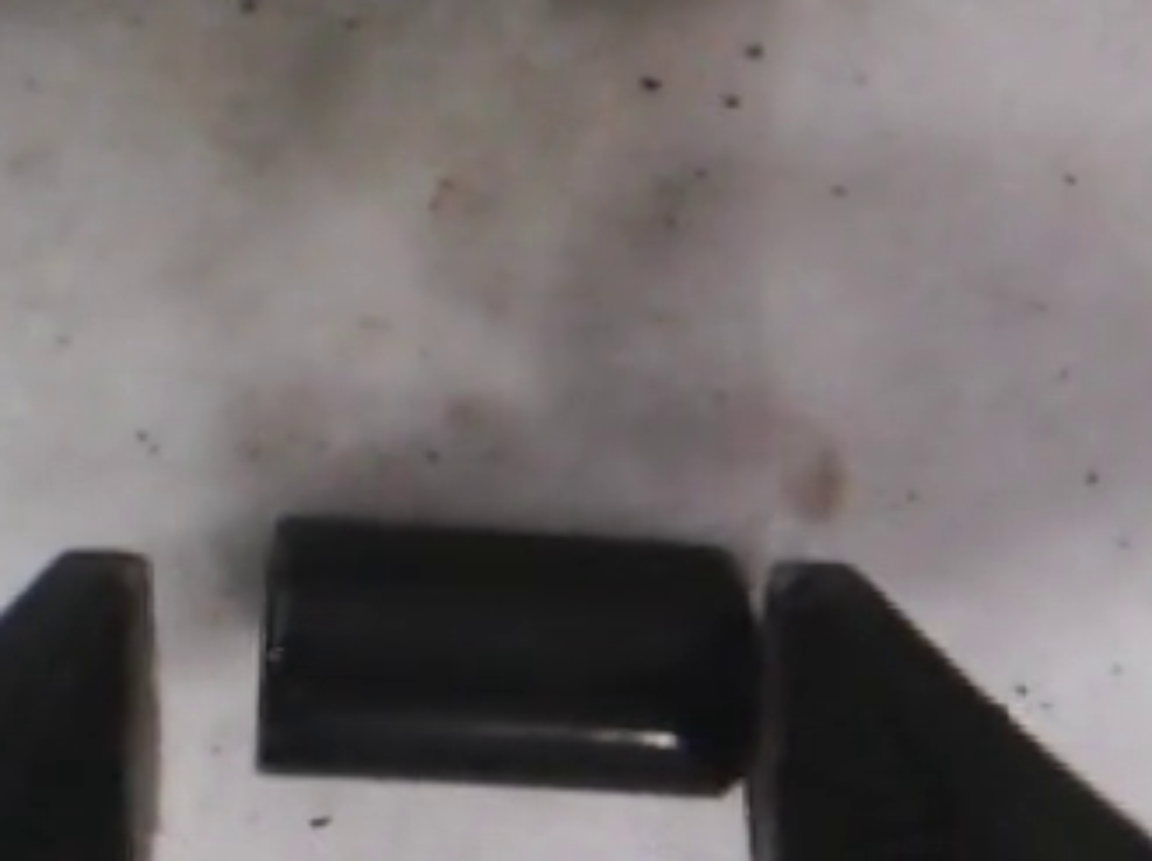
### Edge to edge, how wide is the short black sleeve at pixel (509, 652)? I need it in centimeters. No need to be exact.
2 centimeters.

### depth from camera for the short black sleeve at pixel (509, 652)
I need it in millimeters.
119 millimeters.

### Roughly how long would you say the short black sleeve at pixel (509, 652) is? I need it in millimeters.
35 millimeters.

